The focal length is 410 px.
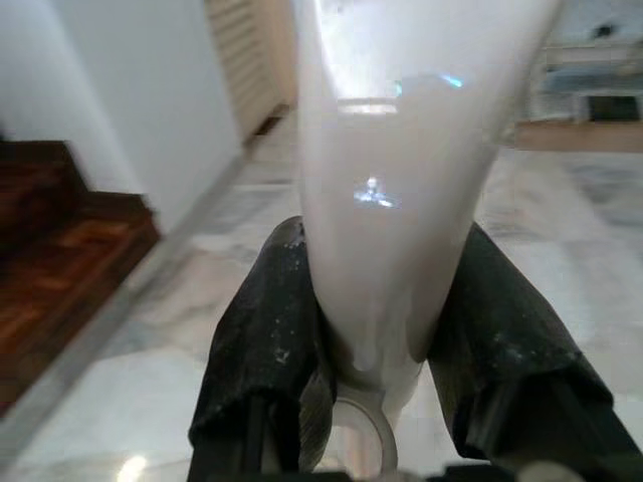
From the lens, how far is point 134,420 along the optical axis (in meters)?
0.864

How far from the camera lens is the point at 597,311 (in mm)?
922

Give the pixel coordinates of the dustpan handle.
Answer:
(403,151)

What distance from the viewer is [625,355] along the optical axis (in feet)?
2.757

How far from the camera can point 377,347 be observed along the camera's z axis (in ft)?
0.204

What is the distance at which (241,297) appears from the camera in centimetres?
6.3

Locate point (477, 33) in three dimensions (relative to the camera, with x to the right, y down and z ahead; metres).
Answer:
(0.023, -0.030, 0.061)

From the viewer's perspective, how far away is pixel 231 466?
6.6 centimetres

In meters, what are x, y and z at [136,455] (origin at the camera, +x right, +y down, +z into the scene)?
(-0.370, 0.440, 0.819)

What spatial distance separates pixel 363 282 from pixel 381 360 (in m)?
0.017

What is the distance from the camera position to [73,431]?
0.865 meters

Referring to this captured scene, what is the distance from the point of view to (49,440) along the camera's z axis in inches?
33.76
